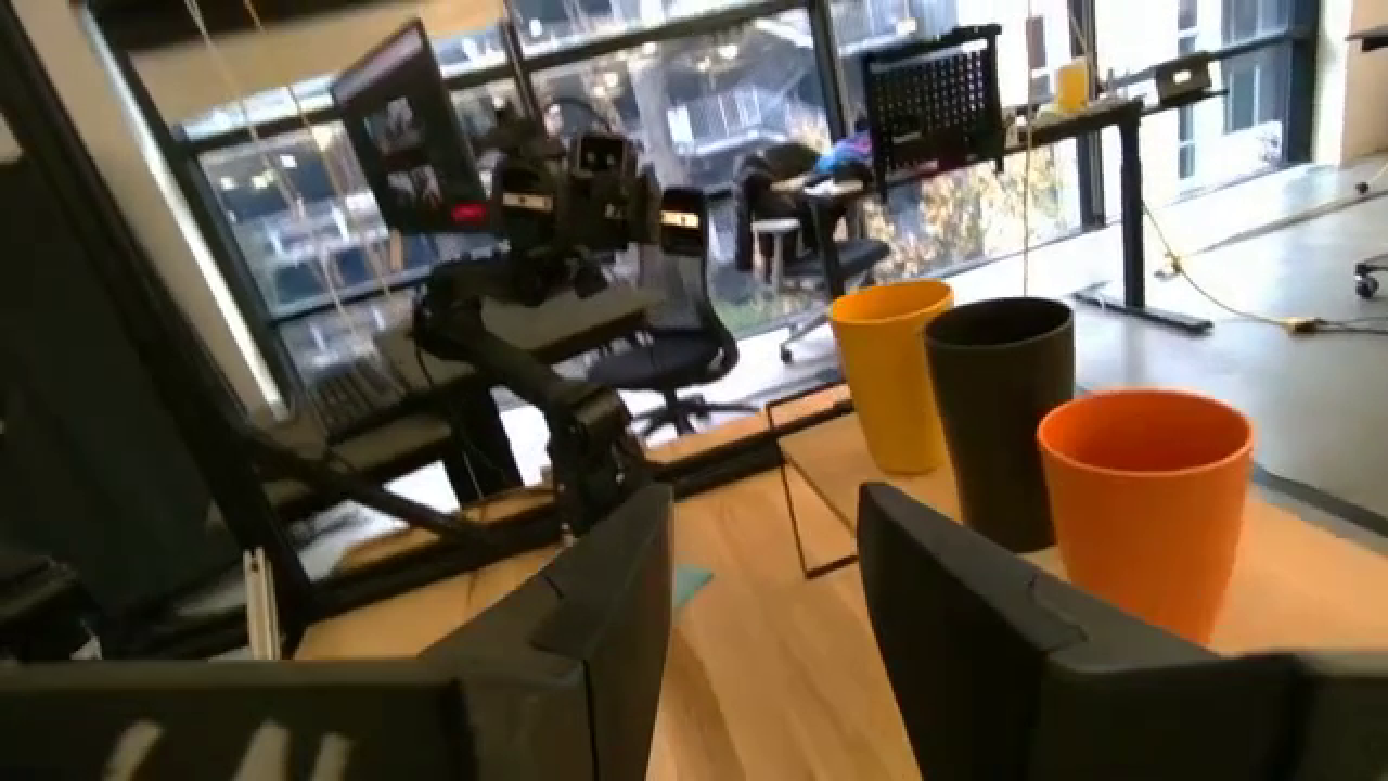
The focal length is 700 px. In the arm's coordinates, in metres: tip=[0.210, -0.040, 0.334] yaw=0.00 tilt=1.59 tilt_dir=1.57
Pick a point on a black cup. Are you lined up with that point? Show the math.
Black cup: pixel (1005, 408)
Going straight down, the gripper lands: below the picture
Offset right in the picture ≈ 0.124 m
Offset up in the picture ≈ 0.244 m
Picture right, in the arm's axes = (cos(yaw), sin(yaw)) = (cos(0.00), sin(0.00)) = (1.000, 0.000)
Picture up, in the arm's axes = (-sin(yaw), cos(yaw)) = (0.000, 1.000)
Move = offset right × picture right + offset up × picture up = 0.124 × (1.000, 0.000) + 0.244 × (0.000, 1.000) = (0.124, 0.244) m
Target = tip + move = (0.210, -0.040) + (0.124, 0.244) = (0.334, 0.204) m
Distance to move = √(0.124² + 0.244²) = 0.274 m
Lined up (within 0.02 m)? 0.274 ≥ 0.02, so no
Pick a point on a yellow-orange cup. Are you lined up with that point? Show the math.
Yellow-orange cup: pixel (894, 389)
Going straight down, the gripper lands: below the picture
Offset right in the picture ≈ 0.089 m
Offset up in the picture ≈ 0.347 m
Picture right, in the arm's axes = (cos(yaw), sin(yaw)) = (cos(0.00), sin(0.00)) = (1.000, 0.000)
Picture up, in the arm's axes = (-sin(yaw), cos(yaw)) = (0.000, 1.000)
Move = offset right × picture right + offset up × picture up = 0.089 × (1.000, 0.000) + 0.347 × (0.000, 1.000) = (0.089, 0.347) m
Target = tip + move = (0.210, -0.040) + (0.089, 0.347) = (0.299, 0.307) m
Distance to move = √(0.089² + 0.347²) = 0.358 m
Lined up (within 0.02 m)? 0.358 ≥ 0.02, so no
